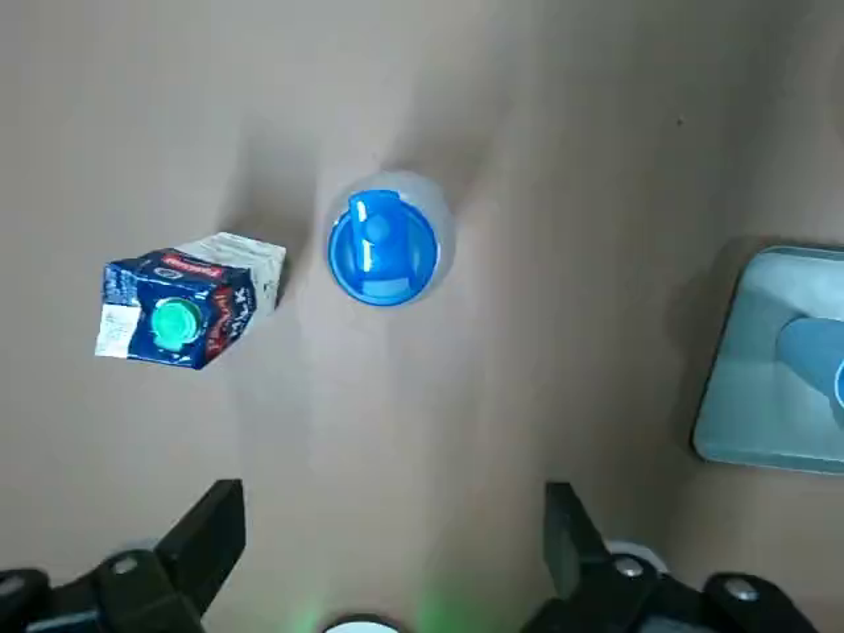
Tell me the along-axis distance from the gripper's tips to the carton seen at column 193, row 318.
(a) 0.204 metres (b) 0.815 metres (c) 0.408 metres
(a)
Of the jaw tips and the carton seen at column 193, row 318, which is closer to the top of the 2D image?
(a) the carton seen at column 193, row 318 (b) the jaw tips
(a)
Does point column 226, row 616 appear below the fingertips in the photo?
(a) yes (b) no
(a)
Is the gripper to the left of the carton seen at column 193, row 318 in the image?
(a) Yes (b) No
(b)
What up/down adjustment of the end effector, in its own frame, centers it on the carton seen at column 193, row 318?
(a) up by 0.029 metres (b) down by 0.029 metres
(a)
